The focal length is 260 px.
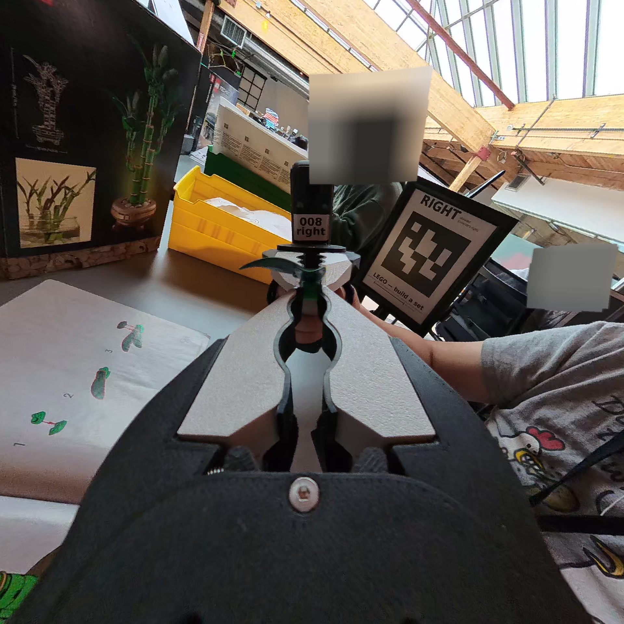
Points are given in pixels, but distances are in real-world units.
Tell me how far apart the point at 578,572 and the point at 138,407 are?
439 millimetres

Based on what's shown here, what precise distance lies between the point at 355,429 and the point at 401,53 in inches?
273.86

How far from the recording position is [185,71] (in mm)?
297

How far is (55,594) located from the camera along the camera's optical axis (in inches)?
1.65

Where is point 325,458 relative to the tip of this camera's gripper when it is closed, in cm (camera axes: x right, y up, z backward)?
(1.4, -16.6, -11.9)

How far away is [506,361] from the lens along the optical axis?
15.53 inches

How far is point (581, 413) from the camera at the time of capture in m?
0.313

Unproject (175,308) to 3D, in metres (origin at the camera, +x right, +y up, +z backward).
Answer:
(-0.178, 0.004, -0.341)

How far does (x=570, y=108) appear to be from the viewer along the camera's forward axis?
15.254ft

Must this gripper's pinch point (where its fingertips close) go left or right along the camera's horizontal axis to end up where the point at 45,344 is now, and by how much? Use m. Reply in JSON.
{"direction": "left", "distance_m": 0.231}

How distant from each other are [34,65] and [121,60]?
0.234ft

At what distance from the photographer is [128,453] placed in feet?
0.199

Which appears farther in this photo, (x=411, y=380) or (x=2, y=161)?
(x=2, y=161)

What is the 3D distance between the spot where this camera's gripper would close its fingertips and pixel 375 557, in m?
0.123

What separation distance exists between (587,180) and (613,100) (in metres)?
1.178

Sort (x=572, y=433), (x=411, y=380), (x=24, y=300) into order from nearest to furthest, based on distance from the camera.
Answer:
(x=411, y=380), (x=24, y=300), (x=572, y=433)

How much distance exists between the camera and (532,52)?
4930 mm

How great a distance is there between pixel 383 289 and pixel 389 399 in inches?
25.91

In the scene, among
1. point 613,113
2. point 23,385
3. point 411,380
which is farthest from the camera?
point 613,113

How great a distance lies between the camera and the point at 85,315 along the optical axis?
26.9cm

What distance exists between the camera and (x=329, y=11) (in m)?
4.528

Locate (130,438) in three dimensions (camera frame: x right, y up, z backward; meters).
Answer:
(-0.044, -0.031, -0.064)

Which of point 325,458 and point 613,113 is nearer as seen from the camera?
point 325,458

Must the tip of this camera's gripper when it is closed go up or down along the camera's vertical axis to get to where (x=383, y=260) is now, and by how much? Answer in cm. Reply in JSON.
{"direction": "up", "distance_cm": 12.2}

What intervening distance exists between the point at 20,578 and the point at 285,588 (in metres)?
0.194

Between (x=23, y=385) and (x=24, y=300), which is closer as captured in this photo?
(x=23, y=385)

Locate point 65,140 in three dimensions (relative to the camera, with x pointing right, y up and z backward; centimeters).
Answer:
(-21.9, 15.3, -23.3)
